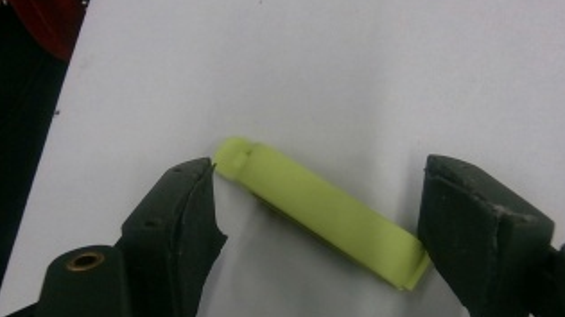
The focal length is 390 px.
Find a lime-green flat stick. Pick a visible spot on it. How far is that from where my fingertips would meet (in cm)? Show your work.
Where the fingertips would meet: pixel (320, 217), depth ~ 11.2 cm
Lime-green flat stick: pixel (323, 214), depth ~ 9.9 cm
Forward = object depth - fingertip depth = 9.9 - 11.2 = -1.3 cm
Right of the fingertips ~ 0.0 cm
Down from the fingertips ~ -0.2 cm
Distance = sqrt(forward**2 + right**2 + down**2) = sqrt((-1.3)**2 + 0.0**2 + (-0.2)**2) = 1.3 cm
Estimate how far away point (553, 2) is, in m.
0.115
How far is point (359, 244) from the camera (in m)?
0.096
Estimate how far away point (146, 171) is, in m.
0.125
